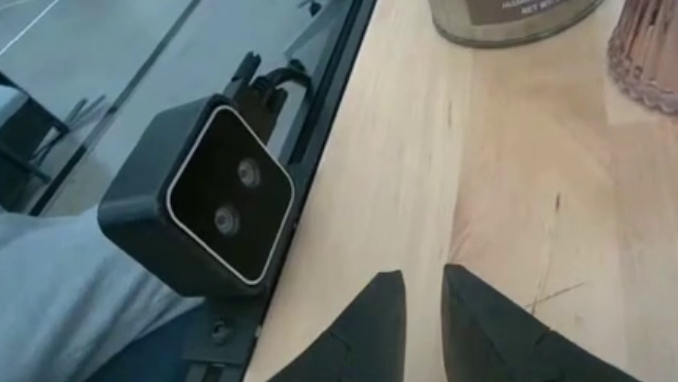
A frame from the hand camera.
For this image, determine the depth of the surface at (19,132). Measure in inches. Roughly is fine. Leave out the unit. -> 85
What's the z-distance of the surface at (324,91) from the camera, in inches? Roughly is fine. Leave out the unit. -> 9
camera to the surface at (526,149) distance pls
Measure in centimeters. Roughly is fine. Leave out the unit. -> 16
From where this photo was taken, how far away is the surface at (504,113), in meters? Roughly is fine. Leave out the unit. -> 0.18
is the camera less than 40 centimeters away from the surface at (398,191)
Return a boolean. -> True
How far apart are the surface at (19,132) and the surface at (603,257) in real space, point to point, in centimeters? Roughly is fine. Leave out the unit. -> 245
